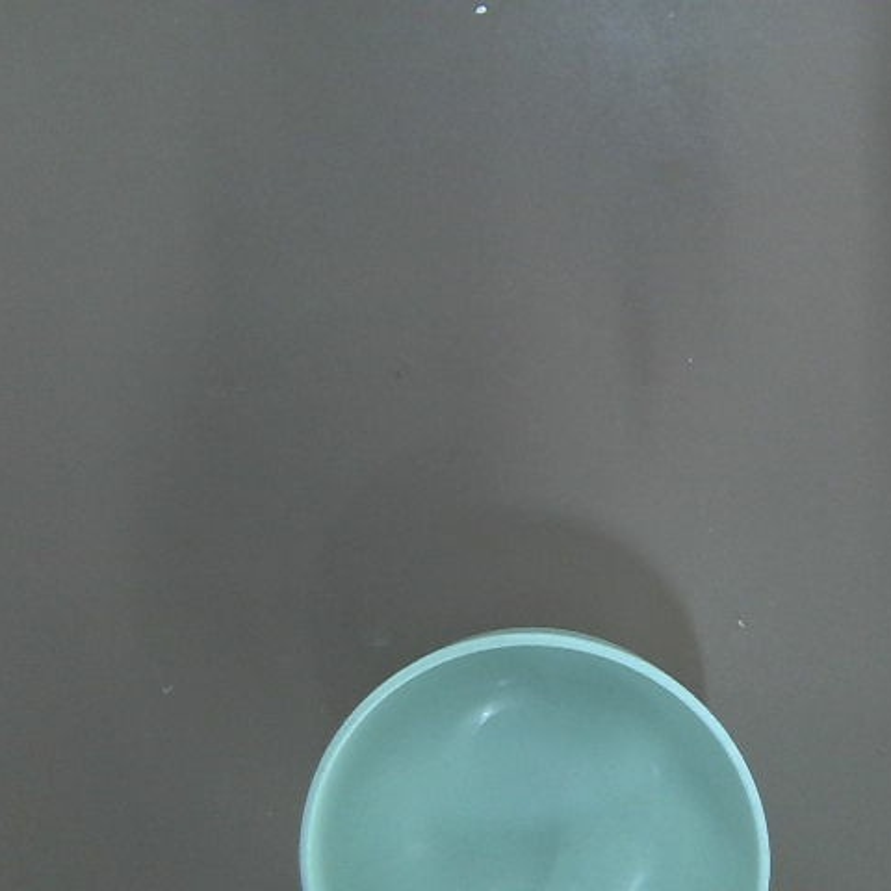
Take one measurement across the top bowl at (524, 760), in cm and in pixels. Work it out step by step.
True span ≈ 11.9 cm
Edges: (322, 760), (741, 760)
Span in the image = 741 - 322 = 419 px
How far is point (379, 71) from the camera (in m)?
0.282
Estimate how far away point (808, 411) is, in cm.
28.7
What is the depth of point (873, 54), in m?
0.277
